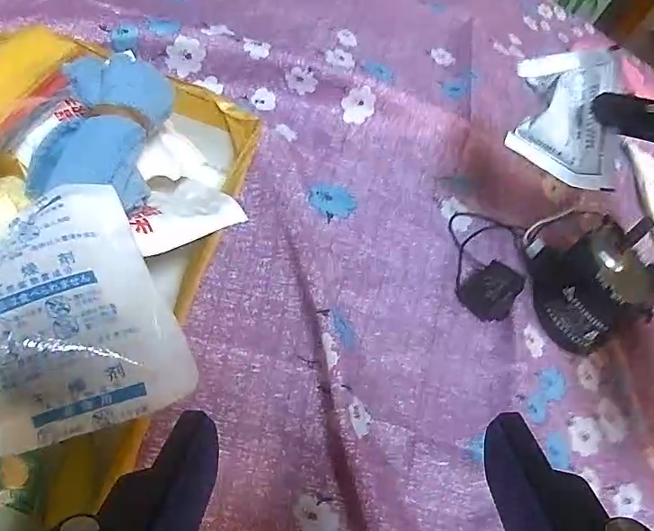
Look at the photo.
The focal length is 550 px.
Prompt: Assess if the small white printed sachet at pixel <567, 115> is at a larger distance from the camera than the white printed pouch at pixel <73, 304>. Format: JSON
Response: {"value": true}

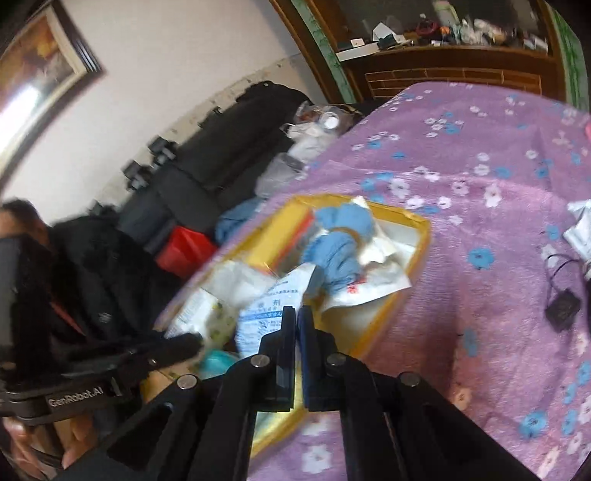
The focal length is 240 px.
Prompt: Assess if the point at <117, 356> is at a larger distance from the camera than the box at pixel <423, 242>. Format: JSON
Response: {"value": false}

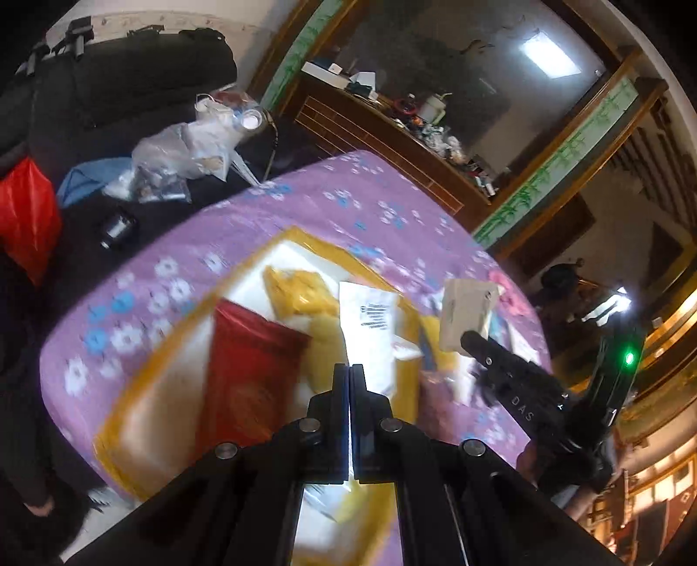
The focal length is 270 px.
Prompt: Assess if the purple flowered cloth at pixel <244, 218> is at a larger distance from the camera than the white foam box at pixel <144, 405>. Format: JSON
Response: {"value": true}

